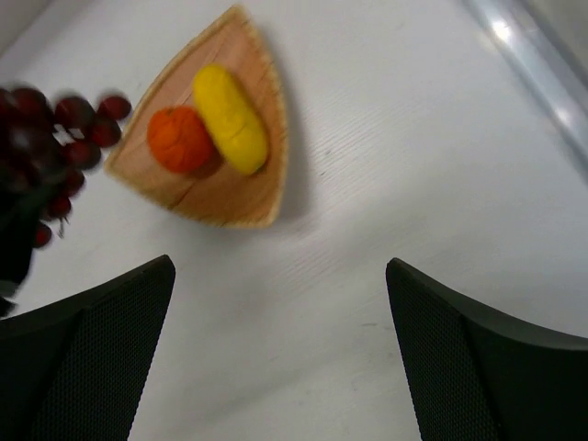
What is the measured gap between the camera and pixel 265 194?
13.90 inches

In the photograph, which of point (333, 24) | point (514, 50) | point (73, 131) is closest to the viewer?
point (73, 131)

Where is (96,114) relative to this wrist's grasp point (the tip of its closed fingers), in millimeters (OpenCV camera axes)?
(-121, -88, 79)

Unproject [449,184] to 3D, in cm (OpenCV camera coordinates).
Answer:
(15.0, -4.0, 34.6)

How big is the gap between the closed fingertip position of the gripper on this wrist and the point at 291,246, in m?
0.24

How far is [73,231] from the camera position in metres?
0.48

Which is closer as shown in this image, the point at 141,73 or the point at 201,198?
the point at 201,198

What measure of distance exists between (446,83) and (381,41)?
7.8cm

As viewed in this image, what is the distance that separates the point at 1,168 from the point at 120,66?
30.2 centimetres

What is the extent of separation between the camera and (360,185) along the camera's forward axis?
370 mm

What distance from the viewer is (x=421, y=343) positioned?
0.361 ft

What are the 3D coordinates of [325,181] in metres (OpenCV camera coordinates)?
(0.033, -0.047, 0.381)

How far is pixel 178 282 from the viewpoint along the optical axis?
434 millimetres

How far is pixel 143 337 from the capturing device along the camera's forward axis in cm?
12.3

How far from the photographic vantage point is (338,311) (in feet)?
1.24

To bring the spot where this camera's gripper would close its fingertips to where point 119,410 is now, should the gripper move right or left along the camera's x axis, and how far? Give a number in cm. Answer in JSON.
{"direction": "left", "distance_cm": 4.6}

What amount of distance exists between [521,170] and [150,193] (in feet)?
1.27

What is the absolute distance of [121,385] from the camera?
4.24 inches

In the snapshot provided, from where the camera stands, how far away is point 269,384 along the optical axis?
401mm

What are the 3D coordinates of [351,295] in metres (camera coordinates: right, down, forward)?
(0.059, 0.072, 0.374)

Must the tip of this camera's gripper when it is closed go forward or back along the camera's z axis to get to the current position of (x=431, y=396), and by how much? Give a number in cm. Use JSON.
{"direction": "back", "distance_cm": 4.7}

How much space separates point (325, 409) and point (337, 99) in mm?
329

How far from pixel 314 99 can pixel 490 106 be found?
171 millimetres

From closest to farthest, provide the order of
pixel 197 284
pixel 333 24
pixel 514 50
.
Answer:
pixel 514 50 → pixel 333 24 → pixel 197 284

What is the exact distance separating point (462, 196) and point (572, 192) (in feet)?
0.30

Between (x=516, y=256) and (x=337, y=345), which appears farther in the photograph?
(x=337, y=345)
